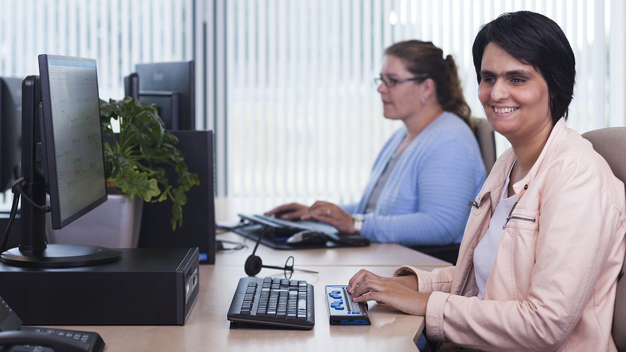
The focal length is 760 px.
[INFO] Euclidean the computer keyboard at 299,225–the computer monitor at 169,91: 0.57 m
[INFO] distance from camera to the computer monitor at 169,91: 2.30 m
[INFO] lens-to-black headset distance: 1.85 m
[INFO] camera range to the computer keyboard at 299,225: 2.33 m
